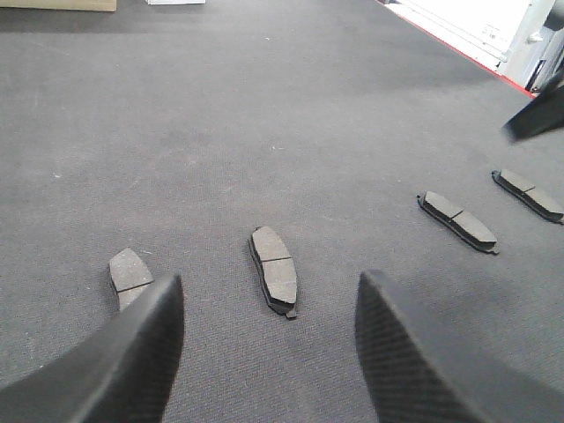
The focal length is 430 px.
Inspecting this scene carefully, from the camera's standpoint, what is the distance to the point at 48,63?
2.330 feet

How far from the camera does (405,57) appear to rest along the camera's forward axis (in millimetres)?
968

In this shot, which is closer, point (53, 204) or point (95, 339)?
point (95, 339)

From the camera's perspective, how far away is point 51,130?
56.9cm

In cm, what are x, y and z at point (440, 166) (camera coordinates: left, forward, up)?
(-25.0, 64.1, 3.9)

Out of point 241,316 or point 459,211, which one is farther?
point 459,211

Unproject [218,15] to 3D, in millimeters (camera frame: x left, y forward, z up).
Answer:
(119, 1002, 406)

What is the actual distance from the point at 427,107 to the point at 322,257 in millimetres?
456

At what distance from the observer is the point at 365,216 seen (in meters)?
0.53

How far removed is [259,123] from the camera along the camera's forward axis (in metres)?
0.66

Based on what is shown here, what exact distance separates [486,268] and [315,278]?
0.20 m

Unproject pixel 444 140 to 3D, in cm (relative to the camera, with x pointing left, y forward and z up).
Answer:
(-28.0, 70.1, 8.3)

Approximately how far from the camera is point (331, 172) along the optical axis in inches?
23.18

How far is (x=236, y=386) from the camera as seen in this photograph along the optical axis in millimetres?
350

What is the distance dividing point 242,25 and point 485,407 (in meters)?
1.01

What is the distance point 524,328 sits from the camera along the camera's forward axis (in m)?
0.44

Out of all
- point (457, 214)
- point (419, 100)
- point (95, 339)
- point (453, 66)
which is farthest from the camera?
point (453, 66)

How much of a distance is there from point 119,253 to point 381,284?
0.35 m

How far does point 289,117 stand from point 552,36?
64.8 centimetres

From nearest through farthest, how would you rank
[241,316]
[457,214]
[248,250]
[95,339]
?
[95,339], [241,316], [248,250], [457,214]

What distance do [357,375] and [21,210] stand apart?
36.8 cm

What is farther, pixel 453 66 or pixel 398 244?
pixel 453 66

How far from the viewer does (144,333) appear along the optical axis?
0.295ft
